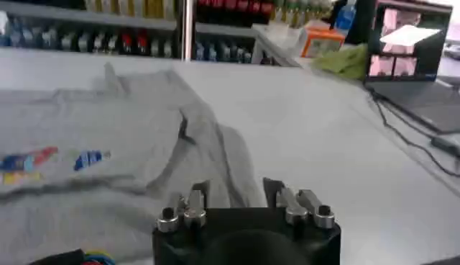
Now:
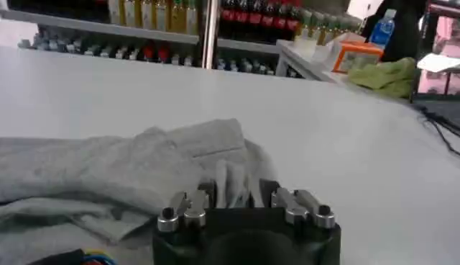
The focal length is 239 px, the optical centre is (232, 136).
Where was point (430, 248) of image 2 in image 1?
[350, 192]
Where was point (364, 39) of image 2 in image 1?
[328, 26]
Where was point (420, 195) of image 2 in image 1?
[352, 159]
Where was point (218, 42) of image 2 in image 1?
[196, 27]
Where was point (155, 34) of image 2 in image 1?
[133, 22]
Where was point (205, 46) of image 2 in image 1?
[184, 33]
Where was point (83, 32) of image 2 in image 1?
[56, 19]
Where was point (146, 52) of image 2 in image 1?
[125, 39]
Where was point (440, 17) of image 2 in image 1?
[387, 10]
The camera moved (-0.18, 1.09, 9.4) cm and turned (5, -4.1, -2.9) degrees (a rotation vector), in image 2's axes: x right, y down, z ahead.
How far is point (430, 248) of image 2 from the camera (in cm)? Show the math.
Match in image 1: (350, 192)
Lens distortion: small
Without the rotation = (350, 192) rotated by (-5, 4.1, 2.9) degrees = (372, 224)
Disparity in x = 372 − 430 = -58 px
Pixels from centre = 372 − 232 = 140 px
Depth = (focal length × move right − pixels from centre × move ahead) ÷ disparity = (239 × (-0.18) − 140 × 9.4) ÷ (-58) = (-43.02 − 1316) ÷ (-58) = -1359.02 ÷ (-58) = 23.4 cm
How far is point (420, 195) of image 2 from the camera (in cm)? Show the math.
Match in image 1: (352, 159)
Lens distortion: small
Without the rotation = (352, 159) rotated by (-5, 4.1, 2.9) degrees = (374, 189)
Disparity in x = 374 − 420 = -46 px
Pixels from centre = 374 − 232 = 142 px
Depth = (focal length × move right − pixels from centre × move ahead) ÷ disparity = (239 × (-0.18) − 142 × 9.4) ÷ (-46) = (-43.02 − 1334.8) ÷ (-46) = -1377.82 ÷ (-46) = 30.0 cm
